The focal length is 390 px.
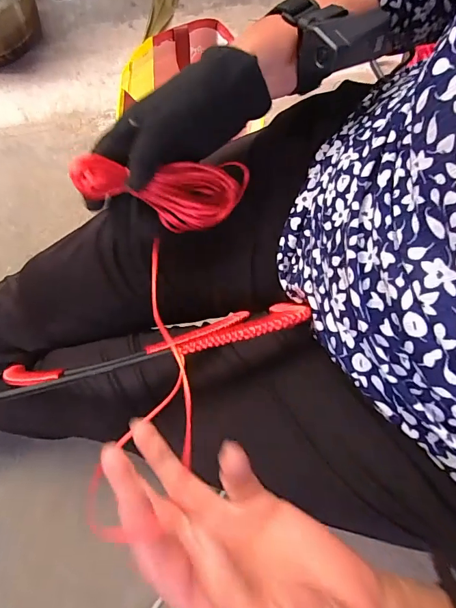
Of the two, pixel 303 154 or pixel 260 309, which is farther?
pixel 260 309

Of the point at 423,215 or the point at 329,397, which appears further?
the point at 329,397

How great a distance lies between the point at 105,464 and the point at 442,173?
251mm

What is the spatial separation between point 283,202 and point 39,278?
0.257 m

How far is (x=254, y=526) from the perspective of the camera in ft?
0.883

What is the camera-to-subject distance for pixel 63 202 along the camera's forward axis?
0.784 metres

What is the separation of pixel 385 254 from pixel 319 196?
81 mm

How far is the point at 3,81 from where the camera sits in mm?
836

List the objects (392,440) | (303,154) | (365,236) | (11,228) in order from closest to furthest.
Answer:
(365,236) → (392,440) → (303,154) → (11,228)

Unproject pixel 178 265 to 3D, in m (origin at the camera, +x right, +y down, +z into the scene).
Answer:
(-0.050, -0.042, 0.386)

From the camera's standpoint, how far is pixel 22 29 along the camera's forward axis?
0.781 m

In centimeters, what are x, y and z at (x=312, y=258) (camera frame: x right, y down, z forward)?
(6.0, -3.9, 30.4)

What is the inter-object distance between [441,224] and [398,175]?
0.044 metres

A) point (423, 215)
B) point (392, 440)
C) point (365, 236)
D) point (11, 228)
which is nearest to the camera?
point (423, 215)

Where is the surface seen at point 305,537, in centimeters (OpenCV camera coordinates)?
(4.0, 12.4, 27.0)

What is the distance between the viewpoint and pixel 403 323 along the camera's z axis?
24.5 centimetres

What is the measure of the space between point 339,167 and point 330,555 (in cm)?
23.5

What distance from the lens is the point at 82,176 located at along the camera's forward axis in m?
0.262

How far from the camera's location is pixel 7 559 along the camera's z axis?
70.6 centimetres

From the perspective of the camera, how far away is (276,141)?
349 mm

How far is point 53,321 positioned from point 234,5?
994 millimetres

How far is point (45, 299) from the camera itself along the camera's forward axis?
1.288ft

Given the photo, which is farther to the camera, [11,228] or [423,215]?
[11,228]
